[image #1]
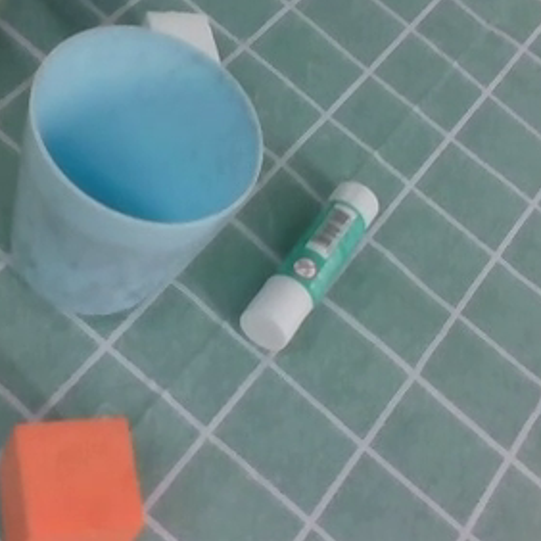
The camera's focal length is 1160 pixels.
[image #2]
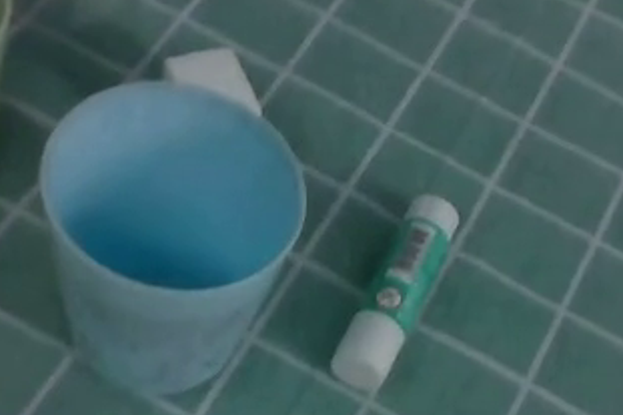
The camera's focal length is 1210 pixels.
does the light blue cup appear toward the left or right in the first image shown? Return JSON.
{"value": "left"}
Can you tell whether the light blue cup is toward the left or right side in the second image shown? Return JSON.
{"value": "left"}
